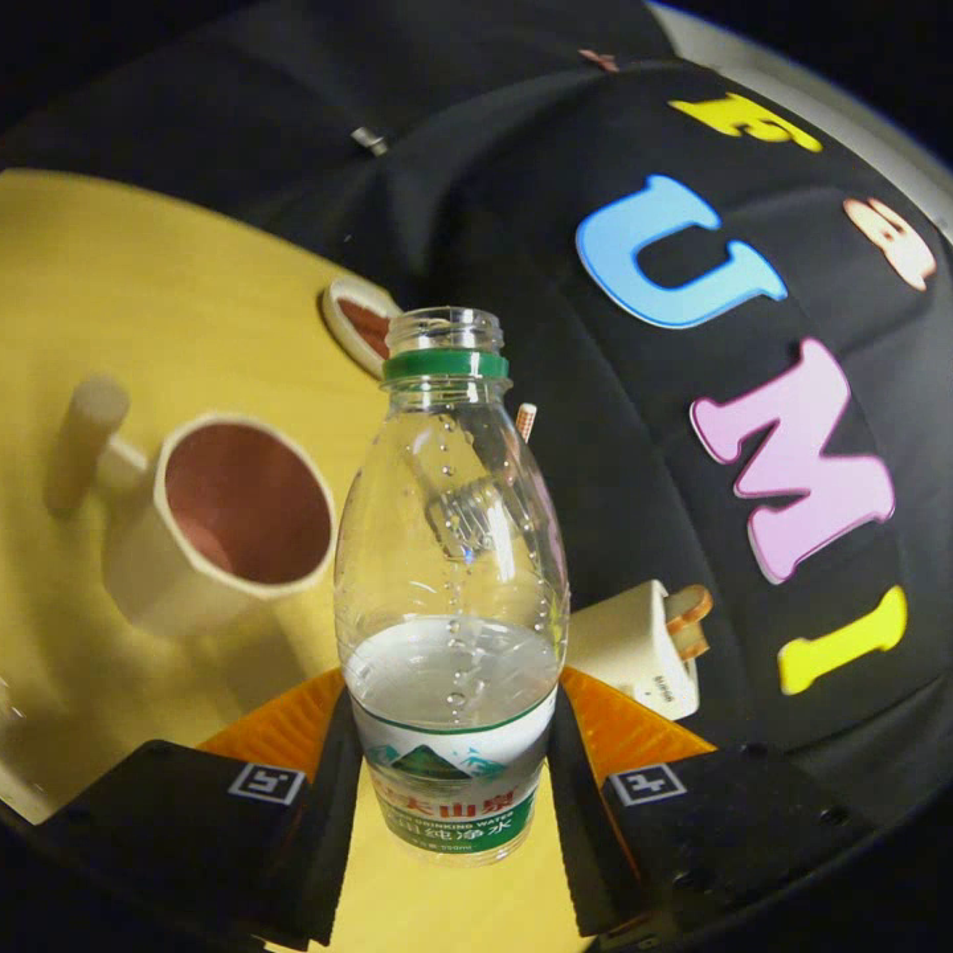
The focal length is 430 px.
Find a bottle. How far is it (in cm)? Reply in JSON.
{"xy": [446, 564], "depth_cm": 9.3}
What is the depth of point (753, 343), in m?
0.518
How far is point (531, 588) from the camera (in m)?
0.098
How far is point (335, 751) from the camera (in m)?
0.085
